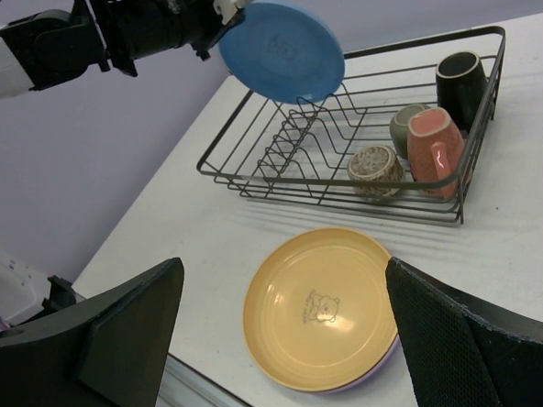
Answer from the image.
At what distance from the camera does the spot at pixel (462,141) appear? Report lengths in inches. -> 15.1
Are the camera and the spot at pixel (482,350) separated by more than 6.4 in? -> No
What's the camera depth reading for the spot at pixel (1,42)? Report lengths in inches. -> 13.4
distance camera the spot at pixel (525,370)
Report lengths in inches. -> 2.4
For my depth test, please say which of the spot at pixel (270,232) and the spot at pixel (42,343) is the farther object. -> spot at pixel (270,232)
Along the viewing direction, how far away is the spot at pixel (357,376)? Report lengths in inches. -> 13.4
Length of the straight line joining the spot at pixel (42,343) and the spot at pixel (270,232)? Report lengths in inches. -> 20.1
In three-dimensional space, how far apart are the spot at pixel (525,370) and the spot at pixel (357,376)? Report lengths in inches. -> 12.3
